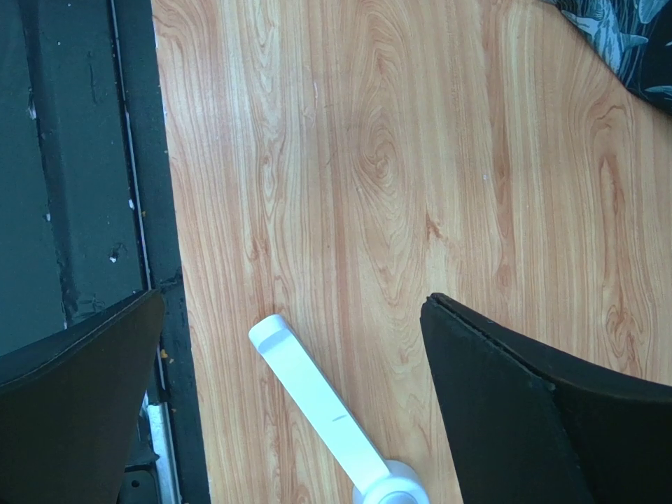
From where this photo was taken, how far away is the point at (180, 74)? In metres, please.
approximately 0.332 m

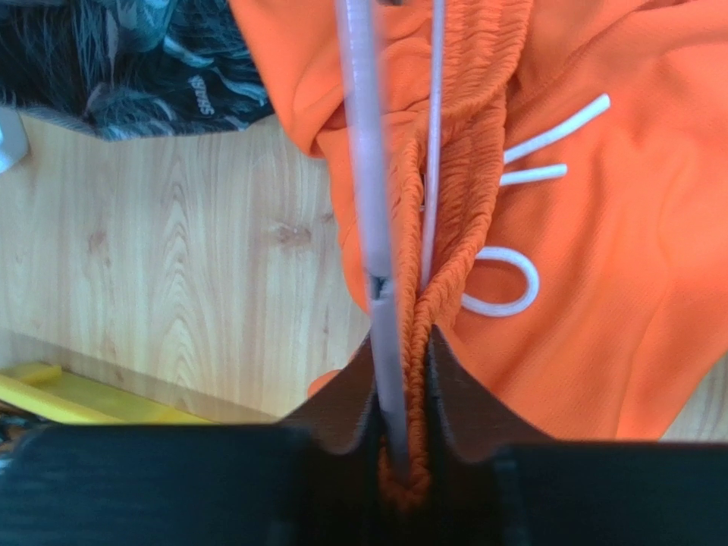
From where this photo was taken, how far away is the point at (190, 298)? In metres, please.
approximately 0.384 m

